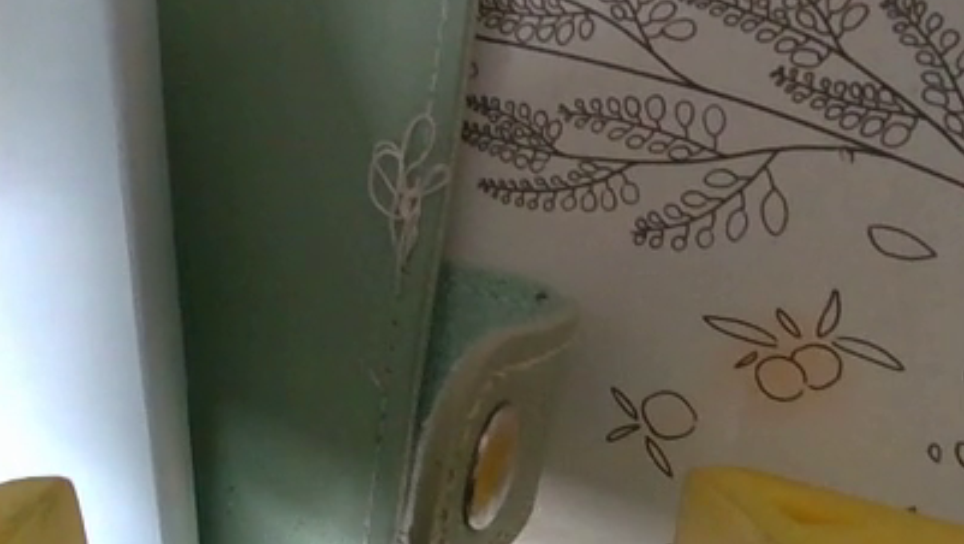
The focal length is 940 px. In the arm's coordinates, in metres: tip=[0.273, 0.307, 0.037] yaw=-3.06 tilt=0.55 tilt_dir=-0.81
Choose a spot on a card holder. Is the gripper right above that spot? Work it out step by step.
Card holder: pixel (366, 386)
Spot straight below the gripper: (435, 457)
Error right in the image ~ -0.008 m
Error up in the image ~ 0.008 m
Image right, in the arm's axes = (cos(yaw), sin(yaw)) = (cos(-3.06), sin(-3.06)) = (-0.997, -0.082)
Image up, in the arm's axes = (-sin(yaw), cos(yaw)) = (0.082, -0.997)
Move = error right * image right + error up * image up = -0.008 * (-0.997, -0.082) + 0.008 * (0.082, -0.997) = (0.009, -0.007) m
New position = tip + move = (0.273, 0.307) + (0.009, -0.007) = (0.282, 0.300) m
Length of the move = sqrt(0.009**2 + (-0.007)**2) = 0.011 m
Lined up (within 0.02 m)? 0.011 < 0.02, so yes
